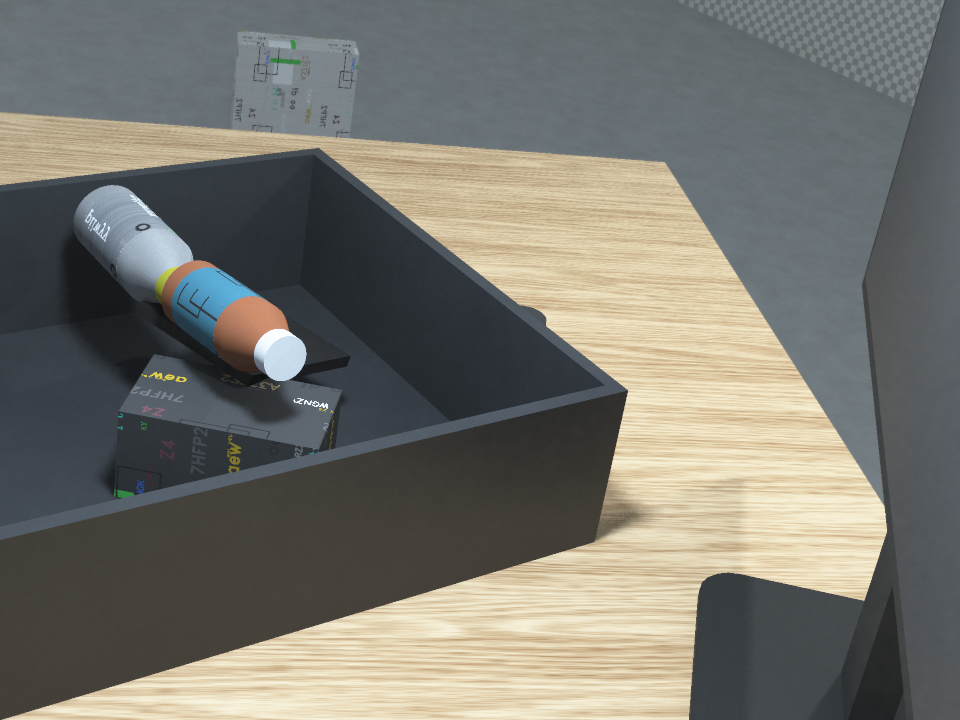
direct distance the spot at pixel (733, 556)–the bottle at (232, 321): 0.375 m
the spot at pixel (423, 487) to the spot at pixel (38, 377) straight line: 0.350 m
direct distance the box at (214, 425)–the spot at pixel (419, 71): 3.442 m
